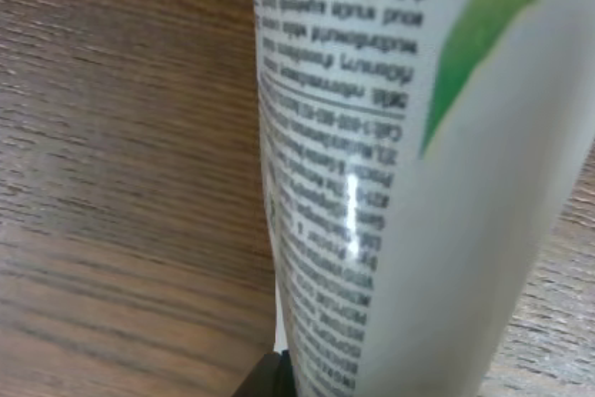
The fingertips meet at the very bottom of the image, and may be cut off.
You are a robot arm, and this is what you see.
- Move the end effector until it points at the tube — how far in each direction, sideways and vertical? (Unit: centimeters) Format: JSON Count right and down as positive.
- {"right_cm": 0.9, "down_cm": -3.7}
